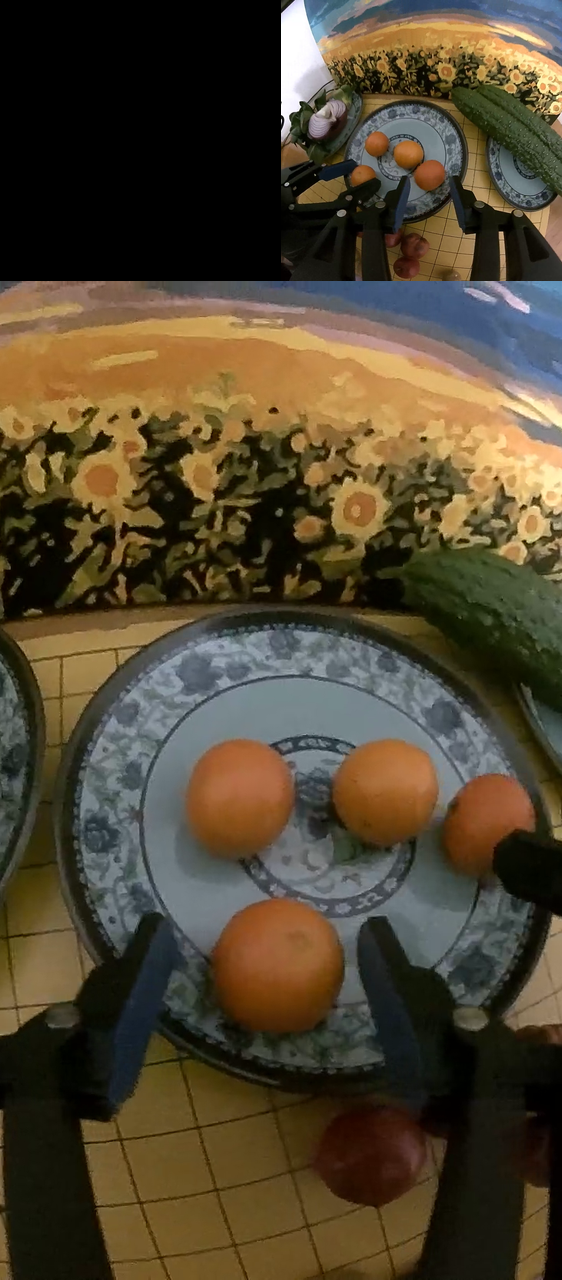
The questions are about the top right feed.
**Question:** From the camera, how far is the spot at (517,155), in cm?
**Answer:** 12.2

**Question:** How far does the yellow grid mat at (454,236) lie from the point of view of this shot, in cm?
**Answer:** 12.6

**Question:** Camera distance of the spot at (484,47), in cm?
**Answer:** 12.3

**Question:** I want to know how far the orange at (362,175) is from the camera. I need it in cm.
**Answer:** 14.5

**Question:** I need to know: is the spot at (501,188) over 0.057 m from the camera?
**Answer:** Yes.

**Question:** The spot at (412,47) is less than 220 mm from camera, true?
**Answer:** Yes.

